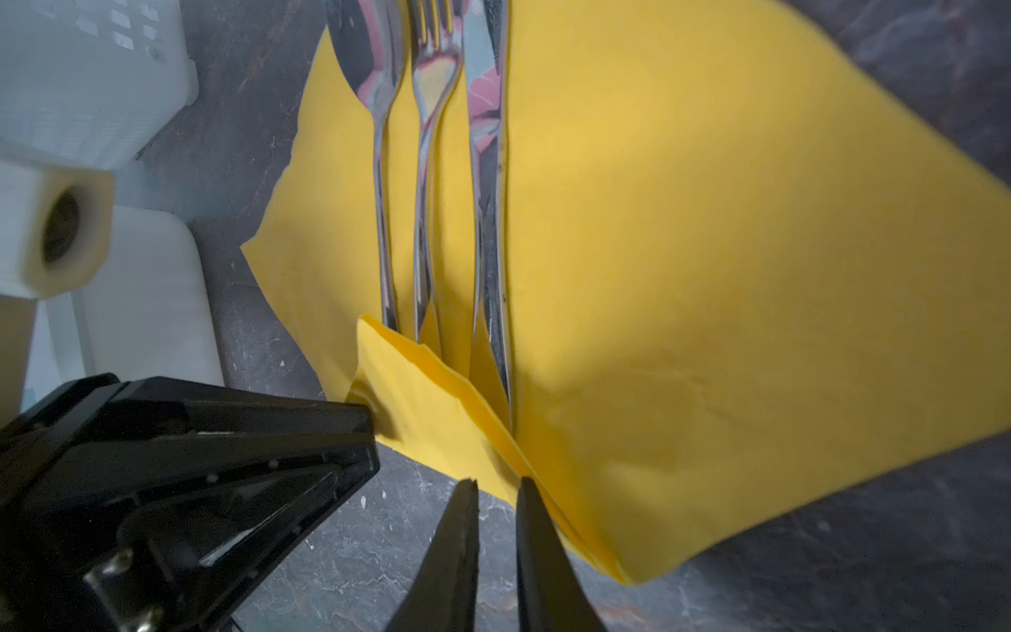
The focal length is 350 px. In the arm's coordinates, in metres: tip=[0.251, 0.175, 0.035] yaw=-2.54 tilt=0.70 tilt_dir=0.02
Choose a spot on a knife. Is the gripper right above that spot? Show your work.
Knife: at (489, 99)
Going straight down, the gripper lands at: (515, 482)
Offset right in the picture ≈ -0.012 m
Offset up in the picture ≈ 0.104 m
Picture right, in the arm's axes = (cos(yaw), sin(yaw)) = (cos(-2.54), sin(-2.54)) = (-0.824, -0.566)
Picture up, in the arm's axes = (-sin(yaw), cos(yaw)) = (0.566, -0.824)
Move = offset right × picture right + offset up × picture up = -0.012 × (-0.824, -0.566) + 0.104 × (0.566, -0.824) = (0.069, -0.079) m
Goal = tip + move = (0.251, 0.175) + (0.069, -0.079) = (0.320, 0.096) m
Length of the move = √(0.069² + (-0.079)²) = 0.105 m
Lined up (within 0.02 m)? 0.105 ≥ 0.02, so no
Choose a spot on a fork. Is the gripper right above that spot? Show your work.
Fork: at (426, 69)
Going straight down, the gripper lands at: (515, 482)
Offset right in the picture ≈ -0.037 m
Offset up in the picture ≈ 0.119 m
Picture right, in the arm's axes = (cos(yaw), sin(yaw)) = (cos(-2.54), sin(-2.54)) = (-0.824, -0.566)
Picture up, in the arm's axes = (-sin(yaw), cos(yaw)) = (0.566, -0.824)
Move = offset right × picture right + offset up × picture up = -0.037 × (-0.824, -0.566) + 0.119 × (0.566, -0.824) = (0.098, -0.077) m
Goal = tip + move = (0.251, 0.175) + (0.098, -0.077) = (0.349, 0.098) m
Length of the move = √(0.098² + (-0.077)²) = 0.125 m
Lined up (within 0.02 m)? 0.125 ≥ 0.02, so no
